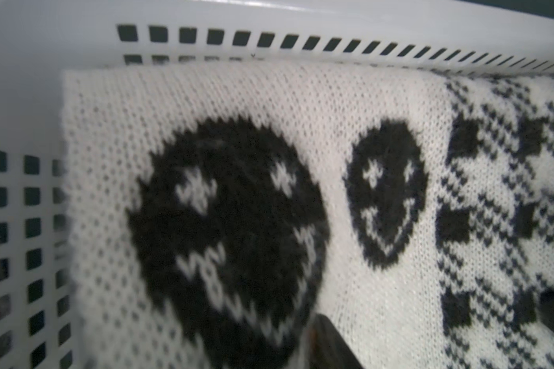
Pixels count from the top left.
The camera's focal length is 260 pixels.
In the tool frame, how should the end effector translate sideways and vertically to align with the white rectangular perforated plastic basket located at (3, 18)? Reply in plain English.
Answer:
The in-plane displacement from the gripper axis to the white rectangular perforated plastic basket located at (3, 18) amounts to 7.2 centimetres left and 9.3 centimetres up.
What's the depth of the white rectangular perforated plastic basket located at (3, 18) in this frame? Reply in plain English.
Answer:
The camera is 7.4 centimetres from the white rectangular perforated plastic basket.
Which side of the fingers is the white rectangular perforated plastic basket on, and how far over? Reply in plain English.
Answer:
Best guess: 7.2 centimetres left.
